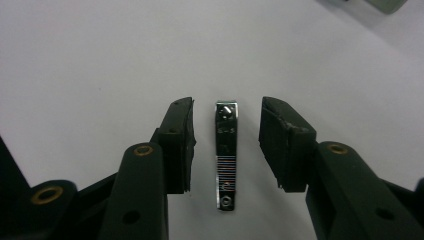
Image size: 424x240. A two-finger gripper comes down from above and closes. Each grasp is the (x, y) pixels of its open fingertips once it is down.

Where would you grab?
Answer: [[197, 154], [257, 155]]

